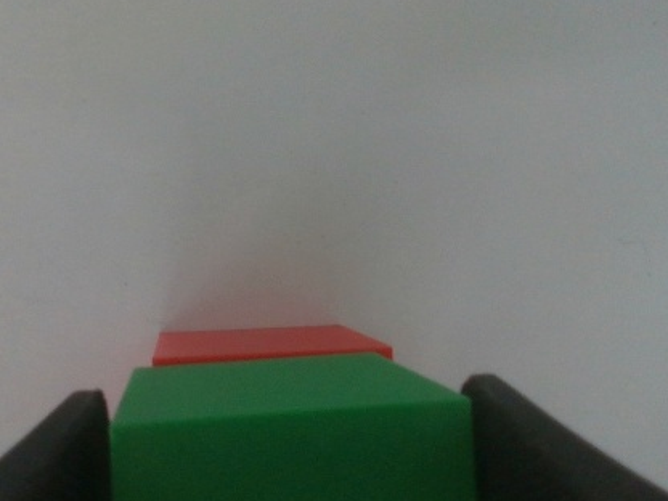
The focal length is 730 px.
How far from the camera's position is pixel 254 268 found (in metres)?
0.195

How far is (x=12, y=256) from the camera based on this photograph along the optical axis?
7.23 inches

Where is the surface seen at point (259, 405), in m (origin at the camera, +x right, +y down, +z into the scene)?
(-0.011, 0.024, 0.111)

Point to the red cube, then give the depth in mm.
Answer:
[270,347], 179 mm

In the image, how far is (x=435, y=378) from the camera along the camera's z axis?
0.204 metres

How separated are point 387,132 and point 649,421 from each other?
0.111 meters

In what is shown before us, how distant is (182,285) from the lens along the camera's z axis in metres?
0.192

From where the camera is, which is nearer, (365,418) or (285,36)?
(365,418)

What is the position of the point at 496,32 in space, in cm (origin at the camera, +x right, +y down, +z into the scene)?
(4.5, -6.1, 20.9)

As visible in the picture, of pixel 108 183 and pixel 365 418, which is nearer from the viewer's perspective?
pixel 365 418

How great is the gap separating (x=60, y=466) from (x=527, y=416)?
6.2 centimetres

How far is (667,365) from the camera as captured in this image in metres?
0.217

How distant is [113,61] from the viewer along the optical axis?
0.621 feet

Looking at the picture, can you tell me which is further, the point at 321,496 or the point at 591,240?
the point at 591,240

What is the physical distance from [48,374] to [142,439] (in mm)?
98

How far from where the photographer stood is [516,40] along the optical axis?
210 mm

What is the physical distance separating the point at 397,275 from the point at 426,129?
0.041m

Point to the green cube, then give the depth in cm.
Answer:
(291, 458), 10.4 cm

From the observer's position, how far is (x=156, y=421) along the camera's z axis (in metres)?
0.101
